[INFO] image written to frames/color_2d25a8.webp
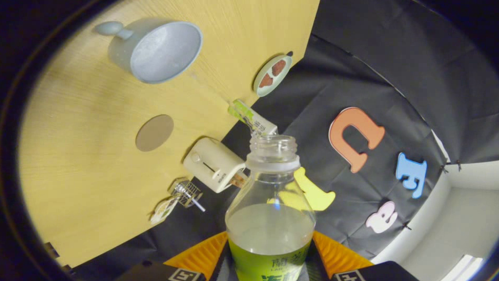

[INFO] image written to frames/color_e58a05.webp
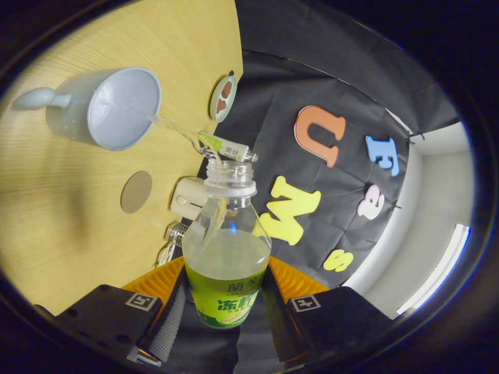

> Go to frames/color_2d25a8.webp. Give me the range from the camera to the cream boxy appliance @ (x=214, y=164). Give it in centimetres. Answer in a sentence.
The camera is separated from the cream boxy appliance @ (x=214, y=164) by 54.3 cm.
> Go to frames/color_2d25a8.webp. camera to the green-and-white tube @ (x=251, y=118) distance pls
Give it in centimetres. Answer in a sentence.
The green-and-white tube @ (x=251, y=118) appears at a camera distance of 53.7 cm.
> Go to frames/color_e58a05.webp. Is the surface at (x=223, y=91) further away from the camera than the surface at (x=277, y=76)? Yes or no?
no
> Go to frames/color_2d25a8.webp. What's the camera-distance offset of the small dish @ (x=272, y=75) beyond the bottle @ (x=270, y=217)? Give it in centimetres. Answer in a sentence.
Taking the bottle @ (x=270, y=217) as the reference, the small dish @ (x=272, y=75) is farther away by 58.8 cm.
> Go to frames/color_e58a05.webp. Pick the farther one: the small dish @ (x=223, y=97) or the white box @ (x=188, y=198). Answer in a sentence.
Between the small dish @ (x=223, y=97) and the white box @ (x=188, y=198), the object deeper in the scene is the small dish.
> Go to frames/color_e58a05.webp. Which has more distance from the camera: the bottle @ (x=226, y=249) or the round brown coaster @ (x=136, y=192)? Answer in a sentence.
Depth comparison of the round brown coaster @ (x=136, y=192) and the bottle @ (x=226, y=249): the farther is the round brown coaster.
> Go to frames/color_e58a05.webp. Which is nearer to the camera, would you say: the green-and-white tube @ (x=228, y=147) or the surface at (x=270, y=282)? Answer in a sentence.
Comparing the green-and-white tube @ (x=228, y=147) with the surface at (x=270, y=282), the nearer to the camera is the surface at (x=270, y=282).
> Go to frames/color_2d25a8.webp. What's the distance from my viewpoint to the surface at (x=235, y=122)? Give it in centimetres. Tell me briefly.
The depth of the surface at (x=235, y=122) is 77.7 cm.
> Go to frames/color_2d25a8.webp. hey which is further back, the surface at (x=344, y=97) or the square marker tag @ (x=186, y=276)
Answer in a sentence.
Between the surface at (x=344, y=97) and the square marker tag @ (x=186, y=276), the object deeper in the scene is the surface at (x=344, y=97).
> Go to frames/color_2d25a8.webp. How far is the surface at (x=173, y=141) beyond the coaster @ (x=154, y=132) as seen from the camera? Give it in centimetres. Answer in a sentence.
Relative to the camera, the surface at (x=173, y=141) is deeper than the coaster @ (x=154, y=132) by 10.6 cm.
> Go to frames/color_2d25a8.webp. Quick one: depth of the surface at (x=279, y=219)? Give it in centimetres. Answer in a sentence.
The distance from the camera to the surface at (x=279, y=219) comes out to 8.5 cm.
